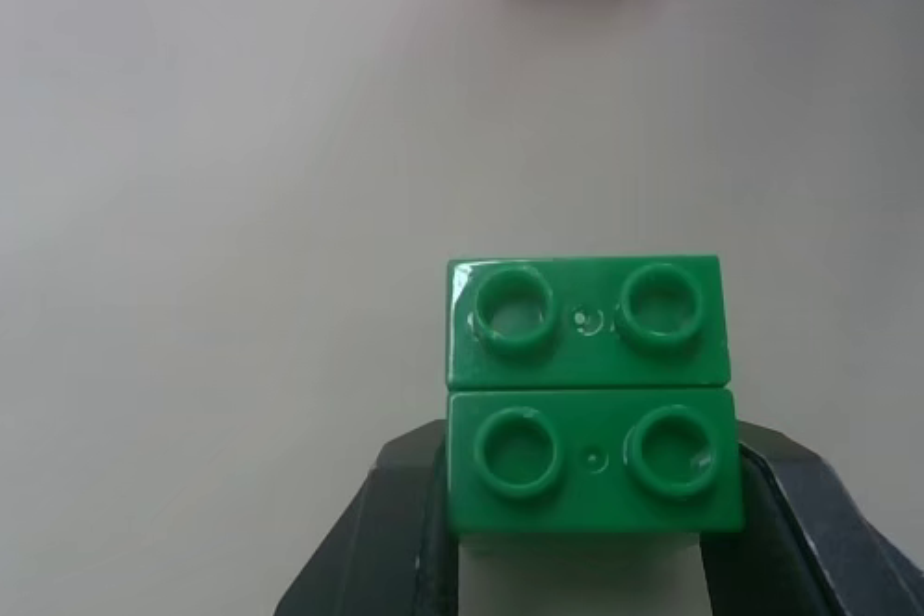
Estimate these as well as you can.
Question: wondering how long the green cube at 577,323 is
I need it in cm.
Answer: Somewhere around 3.3 centimeters.

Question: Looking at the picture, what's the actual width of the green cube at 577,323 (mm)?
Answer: Something like 16 millimeters.

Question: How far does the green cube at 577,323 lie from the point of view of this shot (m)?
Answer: It's 0.088 meters away.

